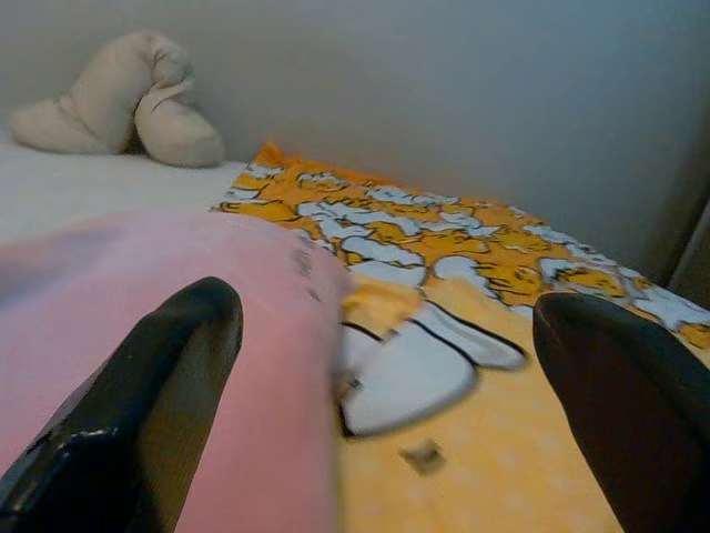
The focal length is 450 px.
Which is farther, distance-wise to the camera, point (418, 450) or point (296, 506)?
point (418, 450)

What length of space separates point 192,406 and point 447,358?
0.280 metres

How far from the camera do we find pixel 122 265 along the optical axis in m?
0.244

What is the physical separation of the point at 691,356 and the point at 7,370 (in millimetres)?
205

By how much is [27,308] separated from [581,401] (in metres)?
0.219

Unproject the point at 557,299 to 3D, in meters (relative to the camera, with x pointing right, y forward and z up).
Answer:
(0.044, 0.097, -0.007)

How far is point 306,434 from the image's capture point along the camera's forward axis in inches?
7.30

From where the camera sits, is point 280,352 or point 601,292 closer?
point 280,352

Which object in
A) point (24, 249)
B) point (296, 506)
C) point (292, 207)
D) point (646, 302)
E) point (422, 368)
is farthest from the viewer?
point (292, 207)

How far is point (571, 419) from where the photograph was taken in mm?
92

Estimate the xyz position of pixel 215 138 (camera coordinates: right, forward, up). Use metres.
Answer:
(-0.338, 1.083, 0.305)

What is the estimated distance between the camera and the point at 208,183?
94.6 cm

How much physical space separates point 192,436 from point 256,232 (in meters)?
0.268

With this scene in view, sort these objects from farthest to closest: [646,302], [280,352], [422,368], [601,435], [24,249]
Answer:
[646,302] > [422,368] > [24,249] > [280,352] > [601,435]

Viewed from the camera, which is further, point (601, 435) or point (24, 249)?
point (24, 249)

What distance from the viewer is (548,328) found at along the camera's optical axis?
0.322 ft

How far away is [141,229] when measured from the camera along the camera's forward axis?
0.303 m

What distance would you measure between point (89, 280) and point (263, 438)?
12.7cm

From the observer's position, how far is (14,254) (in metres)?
0.244

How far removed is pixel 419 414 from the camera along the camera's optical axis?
0.935 feet

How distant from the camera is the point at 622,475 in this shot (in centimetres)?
7.5

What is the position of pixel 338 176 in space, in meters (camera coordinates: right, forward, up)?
(-0.045, 1.189, 0.234)

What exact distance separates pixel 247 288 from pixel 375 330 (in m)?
0.157
